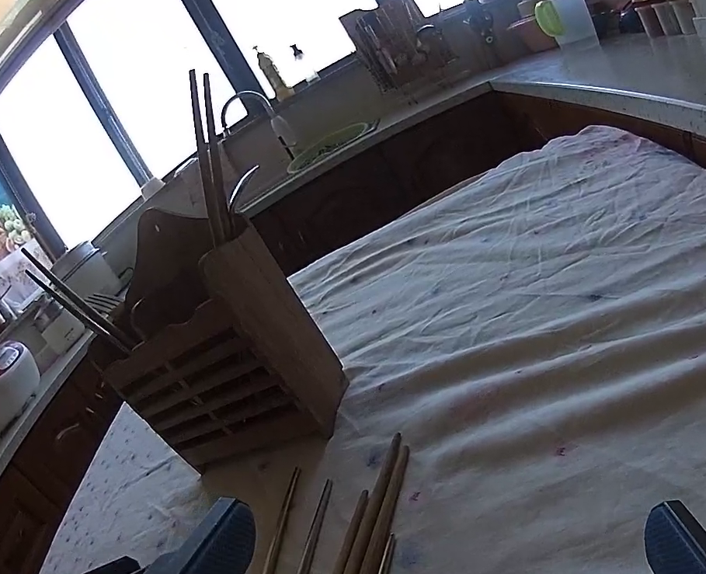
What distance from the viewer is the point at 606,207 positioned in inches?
13.83

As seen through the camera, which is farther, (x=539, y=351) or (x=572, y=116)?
(x=572, y=116)

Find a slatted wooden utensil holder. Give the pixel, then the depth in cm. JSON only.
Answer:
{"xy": [236, 368], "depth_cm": 28.7}

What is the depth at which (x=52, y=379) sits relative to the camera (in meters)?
1.251

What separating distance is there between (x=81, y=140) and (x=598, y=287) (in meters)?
2.487

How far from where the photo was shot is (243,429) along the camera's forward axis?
1.042 ft

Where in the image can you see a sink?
(329,143)

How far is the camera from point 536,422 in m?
0.211

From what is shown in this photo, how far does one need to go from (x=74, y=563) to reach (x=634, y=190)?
62.4 centimetres

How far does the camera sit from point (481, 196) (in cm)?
51.4

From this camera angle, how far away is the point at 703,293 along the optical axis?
211 mm

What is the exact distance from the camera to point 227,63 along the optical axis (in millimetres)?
1898

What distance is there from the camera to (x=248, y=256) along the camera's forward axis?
11.66 inches

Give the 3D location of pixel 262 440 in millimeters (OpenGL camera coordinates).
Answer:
(-66, -104, -320)

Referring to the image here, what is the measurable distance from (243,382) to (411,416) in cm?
10.8

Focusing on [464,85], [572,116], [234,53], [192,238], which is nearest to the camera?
[192,238]

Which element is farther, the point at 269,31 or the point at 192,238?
the point at 269,31

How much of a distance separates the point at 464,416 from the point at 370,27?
5.139 feet

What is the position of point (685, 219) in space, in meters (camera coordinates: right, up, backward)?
(0.228, 0.057, -0.277)
